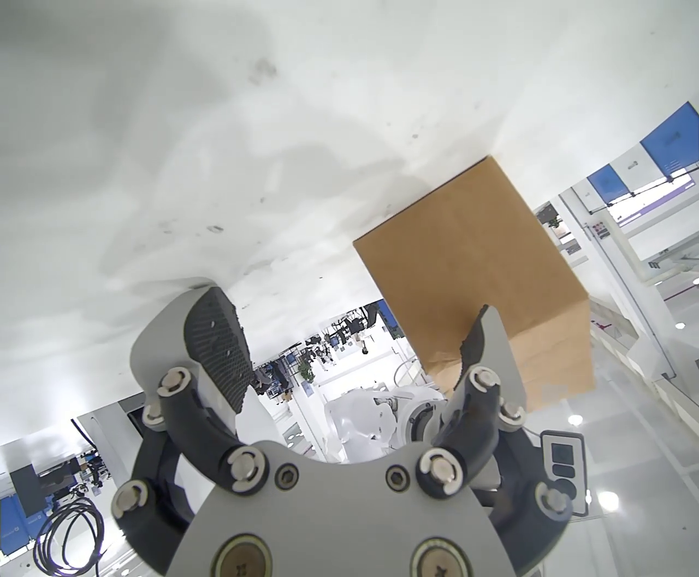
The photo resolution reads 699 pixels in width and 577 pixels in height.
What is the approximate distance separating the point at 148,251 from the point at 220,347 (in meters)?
0.046

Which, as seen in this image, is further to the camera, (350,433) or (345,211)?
(350,433)

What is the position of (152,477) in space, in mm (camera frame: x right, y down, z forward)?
(-53, 51, 70)

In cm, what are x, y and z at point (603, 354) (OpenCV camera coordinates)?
(641.8, 143.1, 595.7)

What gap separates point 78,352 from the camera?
0.087m

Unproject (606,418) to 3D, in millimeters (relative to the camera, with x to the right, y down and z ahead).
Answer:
(5172, 2379, 4640)

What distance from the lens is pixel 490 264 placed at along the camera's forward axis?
12.3cm

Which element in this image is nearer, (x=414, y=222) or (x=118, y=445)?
(x=414, y=222)

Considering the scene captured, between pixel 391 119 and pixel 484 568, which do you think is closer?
pixel 484 568

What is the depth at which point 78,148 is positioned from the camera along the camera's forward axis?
0.033 meters

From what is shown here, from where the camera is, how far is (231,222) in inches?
2.74

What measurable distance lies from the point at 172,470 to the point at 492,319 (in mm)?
127

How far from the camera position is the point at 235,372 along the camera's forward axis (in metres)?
0.102

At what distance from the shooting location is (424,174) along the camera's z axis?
107mm

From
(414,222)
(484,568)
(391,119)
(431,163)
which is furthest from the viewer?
(414,222)

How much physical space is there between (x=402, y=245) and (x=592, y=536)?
6.034 m

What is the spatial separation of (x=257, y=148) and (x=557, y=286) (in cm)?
13.0

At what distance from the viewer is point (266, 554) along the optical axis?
0.152 ft

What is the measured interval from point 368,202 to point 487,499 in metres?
0.216

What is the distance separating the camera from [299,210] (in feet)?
0.272

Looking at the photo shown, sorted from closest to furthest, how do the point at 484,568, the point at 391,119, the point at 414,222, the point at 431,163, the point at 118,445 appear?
the point at 484,568
the point at 391,119
the point at 431,163
the point at 414,222
the point at 118,445

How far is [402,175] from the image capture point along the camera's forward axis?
0.320 ft

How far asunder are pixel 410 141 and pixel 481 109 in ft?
0.092
